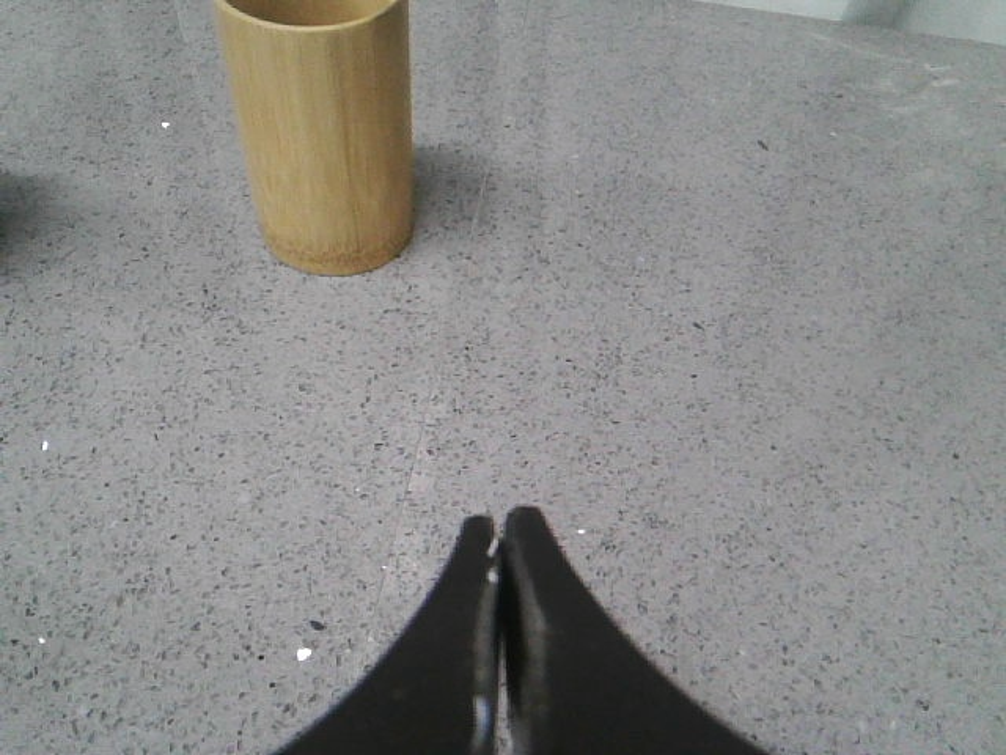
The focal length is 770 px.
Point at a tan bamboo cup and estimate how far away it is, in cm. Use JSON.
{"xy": [316, 66], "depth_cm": 30.2}
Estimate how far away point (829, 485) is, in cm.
33.3
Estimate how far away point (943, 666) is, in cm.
28.6
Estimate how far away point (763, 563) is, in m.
0.306
